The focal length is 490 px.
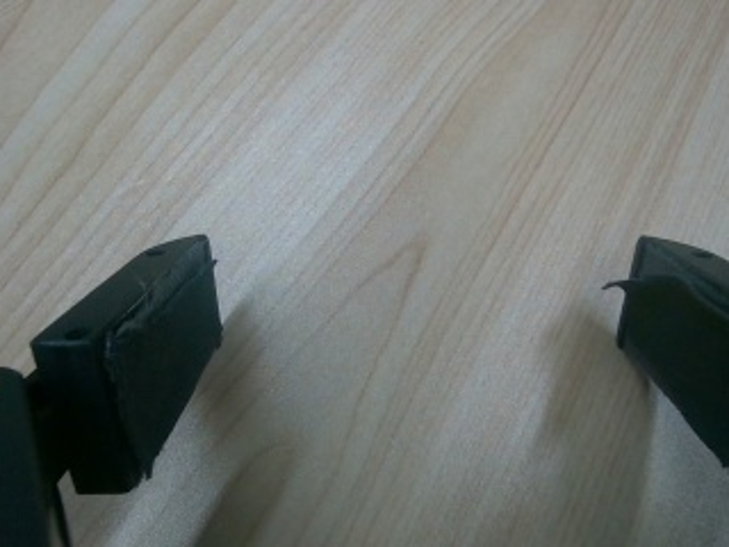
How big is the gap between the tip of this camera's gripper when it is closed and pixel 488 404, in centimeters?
2.8

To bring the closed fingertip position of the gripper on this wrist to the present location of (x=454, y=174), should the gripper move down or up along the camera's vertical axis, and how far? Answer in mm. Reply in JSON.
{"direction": "up", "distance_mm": 30}

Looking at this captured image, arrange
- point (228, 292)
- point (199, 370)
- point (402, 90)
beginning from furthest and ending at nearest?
point (402, 90) > point (228, 292) > point (199, 370)

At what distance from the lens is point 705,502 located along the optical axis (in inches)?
3.37

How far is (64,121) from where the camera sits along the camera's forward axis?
125 millimetres

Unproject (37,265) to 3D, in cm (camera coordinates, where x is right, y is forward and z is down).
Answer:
(-7.1, 10.8, -0.2)

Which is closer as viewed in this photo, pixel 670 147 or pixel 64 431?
pixel 64 431

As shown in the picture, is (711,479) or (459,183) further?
(459,183)

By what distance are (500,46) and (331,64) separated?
0.046 metres

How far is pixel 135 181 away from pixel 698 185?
13.2 cm

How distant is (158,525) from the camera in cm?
8.7

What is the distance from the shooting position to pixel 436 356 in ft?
0.321

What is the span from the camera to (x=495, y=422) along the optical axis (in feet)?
0.303

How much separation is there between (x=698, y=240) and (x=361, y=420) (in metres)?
0.084

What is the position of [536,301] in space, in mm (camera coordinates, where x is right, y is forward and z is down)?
(36, 102, 6)

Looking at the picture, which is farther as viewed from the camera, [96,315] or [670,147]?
[670,147]

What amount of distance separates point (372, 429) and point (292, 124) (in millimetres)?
75

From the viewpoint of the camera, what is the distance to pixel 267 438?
0.092 m

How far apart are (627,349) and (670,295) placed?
0.023 meters

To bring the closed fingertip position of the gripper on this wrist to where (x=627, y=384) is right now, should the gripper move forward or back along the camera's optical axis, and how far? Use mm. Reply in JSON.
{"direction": "back", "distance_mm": 17}

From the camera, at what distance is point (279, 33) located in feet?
0.447

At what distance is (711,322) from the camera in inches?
2.68

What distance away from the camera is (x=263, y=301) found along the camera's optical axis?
103 millimetres

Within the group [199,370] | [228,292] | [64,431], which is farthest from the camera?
[228,292]

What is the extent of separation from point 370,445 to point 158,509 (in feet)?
0.127

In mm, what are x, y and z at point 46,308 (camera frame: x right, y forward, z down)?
(-66, 104, 7)

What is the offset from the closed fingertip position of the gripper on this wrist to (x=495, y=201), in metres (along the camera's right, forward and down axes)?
(0.016, 0.000, -0.023)
